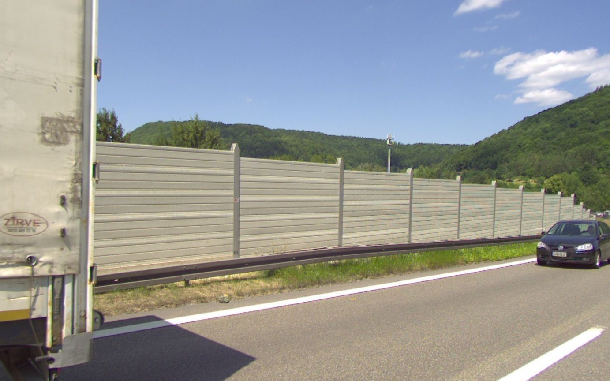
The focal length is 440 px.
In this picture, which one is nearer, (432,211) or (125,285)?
(125,285)

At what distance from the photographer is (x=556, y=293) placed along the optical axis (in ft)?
29.7

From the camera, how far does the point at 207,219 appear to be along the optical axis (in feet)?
34.0

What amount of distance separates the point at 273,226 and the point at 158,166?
12.0 ft

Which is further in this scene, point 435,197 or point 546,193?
point 546,193

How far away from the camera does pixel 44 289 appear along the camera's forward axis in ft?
20.5

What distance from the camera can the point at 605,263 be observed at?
15.0 metres

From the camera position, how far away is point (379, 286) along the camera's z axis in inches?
368

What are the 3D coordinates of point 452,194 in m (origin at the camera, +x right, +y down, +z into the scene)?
(6.12, 0.19, 18.92)

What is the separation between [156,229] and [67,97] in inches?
291

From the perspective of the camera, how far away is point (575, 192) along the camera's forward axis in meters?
34.3

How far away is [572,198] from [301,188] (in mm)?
28152

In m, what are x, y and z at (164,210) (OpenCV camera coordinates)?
(-3.15, 0.43, 9.59)

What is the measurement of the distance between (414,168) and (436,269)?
16.4 feet

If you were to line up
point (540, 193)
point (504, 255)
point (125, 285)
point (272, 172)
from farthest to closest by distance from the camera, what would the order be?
1. point (540, 193)
2. point (504, 255)
3. point (272, 172)
4. point (125, 285)

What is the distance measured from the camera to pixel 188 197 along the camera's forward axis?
10.00 m

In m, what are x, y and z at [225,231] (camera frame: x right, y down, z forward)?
(-2.00, 0.97, 10.73)

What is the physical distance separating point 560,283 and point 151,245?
9.33m

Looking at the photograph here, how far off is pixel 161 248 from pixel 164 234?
31 centimetres

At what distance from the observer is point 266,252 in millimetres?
9507

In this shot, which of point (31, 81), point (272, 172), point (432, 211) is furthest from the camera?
point (432, 211)

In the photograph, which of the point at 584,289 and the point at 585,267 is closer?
the point at 584,289

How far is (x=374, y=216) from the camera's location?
15.0 m
